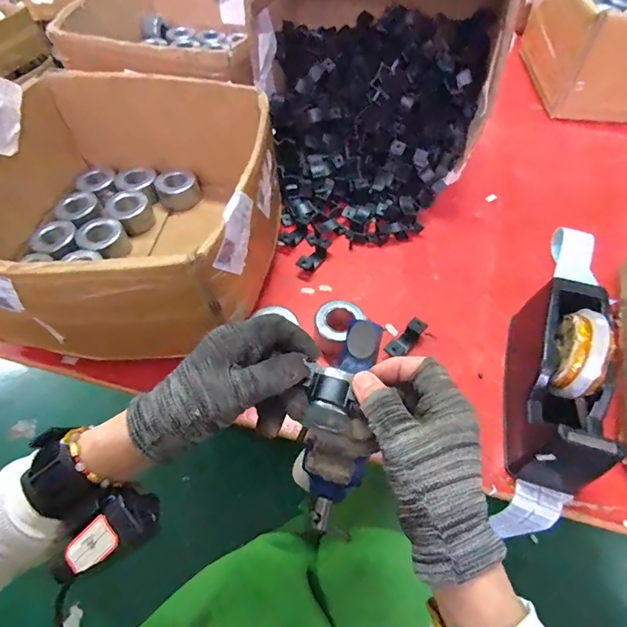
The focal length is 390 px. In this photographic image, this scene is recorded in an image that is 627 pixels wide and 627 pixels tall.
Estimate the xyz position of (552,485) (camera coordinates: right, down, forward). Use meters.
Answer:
(0.236, 0.171, 0.390)

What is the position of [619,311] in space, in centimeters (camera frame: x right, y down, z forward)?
(37.7, -0.3, 48.6)

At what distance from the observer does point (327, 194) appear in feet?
2.010

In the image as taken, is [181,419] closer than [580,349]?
Yes

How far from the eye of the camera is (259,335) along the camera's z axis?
0.286 m

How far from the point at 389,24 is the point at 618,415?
0.634 m

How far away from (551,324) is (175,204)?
0.550m

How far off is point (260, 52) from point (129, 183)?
282mm

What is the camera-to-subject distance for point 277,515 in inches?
22.34

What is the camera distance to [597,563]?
117.3 centimetres

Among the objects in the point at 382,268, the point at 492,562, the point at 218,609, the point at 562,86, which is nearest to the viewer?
the point at 492,562

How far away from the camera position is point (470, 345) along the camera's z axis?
0.504m

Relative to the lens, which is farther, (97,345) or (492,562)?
(97,345)

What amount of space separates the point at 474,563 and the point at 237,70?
2.238 ft

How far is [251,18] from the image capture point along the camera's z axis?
55.4 cm

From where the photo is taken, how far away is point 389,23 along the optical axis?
2.042 feet

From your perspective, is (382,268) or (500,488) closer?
(500,488)

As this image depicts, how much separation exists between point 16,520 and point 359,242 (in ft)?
1.590

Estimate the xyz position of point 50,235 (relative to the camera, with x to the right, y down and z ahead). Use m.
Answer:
(-0.372, -0.111, 0.558)

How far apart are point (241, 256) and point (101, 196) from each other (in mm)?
328

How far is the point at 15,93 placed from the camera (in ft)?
1.644

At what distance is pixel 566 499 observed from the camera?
0.385 metres

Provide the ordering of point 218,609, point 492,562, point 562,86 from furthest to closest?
point 562,86, point 218,609, point 492,562
